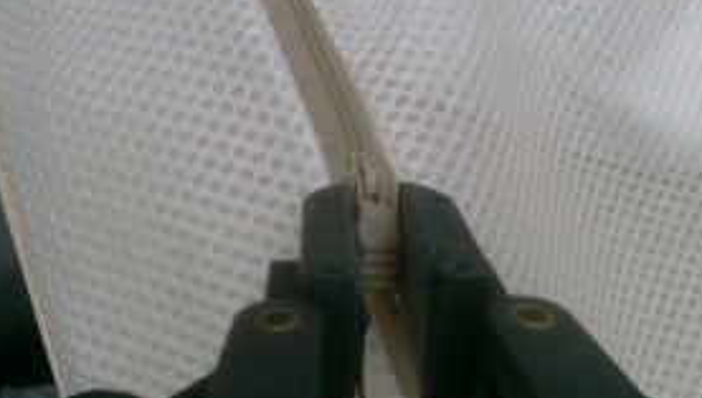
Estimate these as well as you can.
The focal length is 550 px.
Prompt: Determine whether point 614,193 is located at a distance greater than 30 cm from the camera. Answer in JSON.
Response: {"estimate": false}

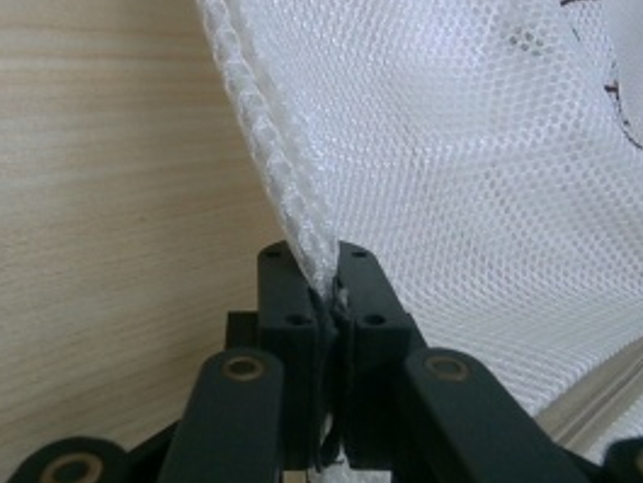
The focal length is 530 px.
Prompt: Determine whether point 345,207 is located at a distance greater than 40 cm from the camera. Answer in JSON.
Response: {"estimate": false}

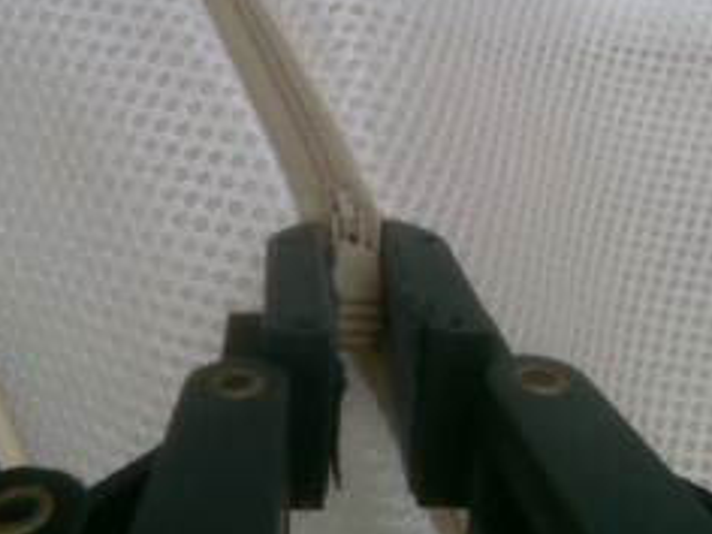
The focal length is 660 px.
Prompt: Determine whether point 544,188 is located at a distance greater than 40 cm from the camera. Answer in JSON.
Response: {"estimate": false}

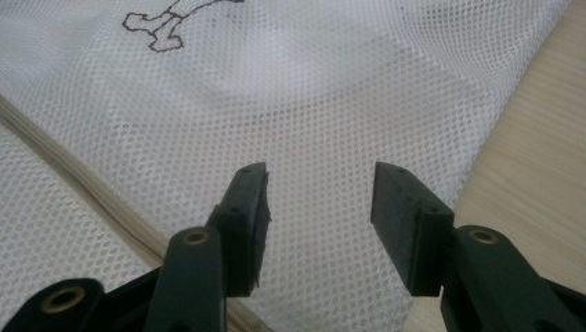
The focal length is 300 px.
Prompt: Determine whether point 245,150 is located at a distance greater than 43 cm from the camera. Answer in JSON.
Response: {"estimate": false}

